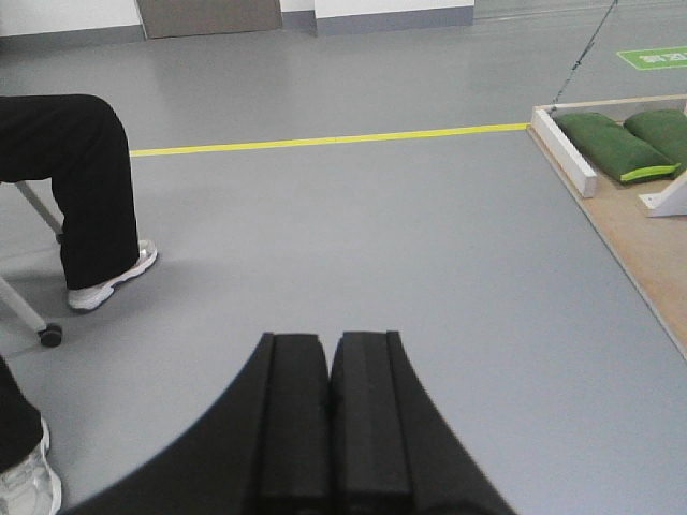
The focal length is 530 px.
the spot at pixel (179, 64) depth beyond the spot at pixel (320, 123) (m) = 0.81
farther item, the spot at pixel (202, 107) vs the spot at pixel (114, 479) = spot at pixel (202, 107)
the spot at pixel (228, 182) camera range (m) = 1.96
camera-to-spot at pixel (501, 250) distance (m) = 1.51
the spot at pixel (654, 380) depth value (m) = 1.13
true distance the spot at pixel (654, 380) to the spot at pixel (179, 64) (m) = 2.85
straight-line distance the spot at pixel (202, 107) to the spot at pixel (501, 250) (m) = 1.68
